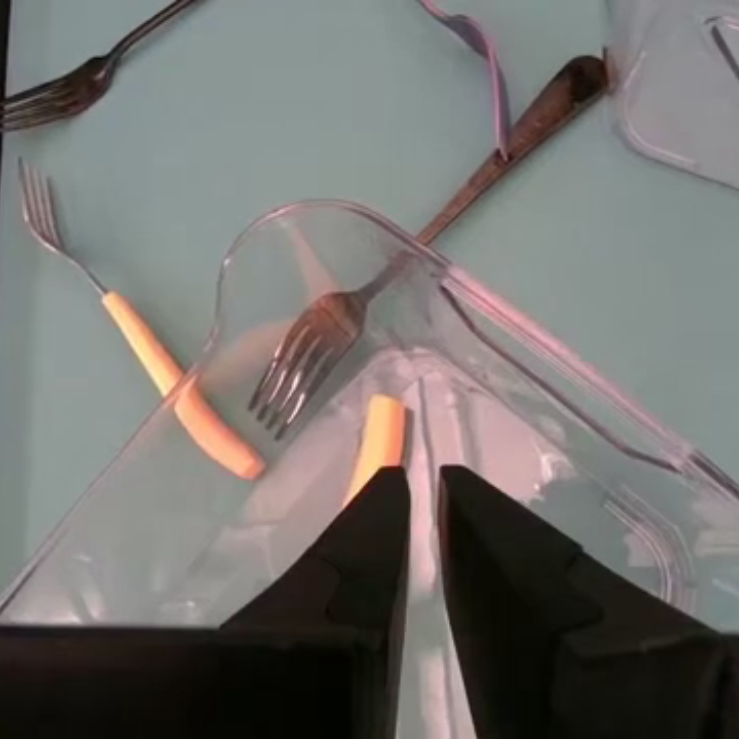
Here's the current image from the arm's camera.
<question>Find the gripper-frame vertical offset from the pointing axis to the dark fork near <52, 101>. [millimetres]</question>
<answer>up by 73 millimetres</answer>
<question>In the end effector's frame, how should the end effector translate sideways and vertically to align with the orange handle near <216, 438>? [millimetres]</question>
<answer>left by 68 millimetres, down by 61 millimetres</answer>
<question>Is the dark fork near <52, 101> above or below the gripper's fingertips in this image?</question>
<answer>above</answer>
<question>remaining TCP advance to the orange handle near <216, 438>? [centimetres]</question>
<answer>15.0 centimetres</answer>
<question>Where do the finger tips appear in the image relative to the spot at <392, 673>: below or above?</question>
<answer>above</answer>
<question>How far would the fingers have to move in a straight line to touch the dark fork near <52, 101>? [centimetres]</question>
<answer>33.9 centimetres</answer>
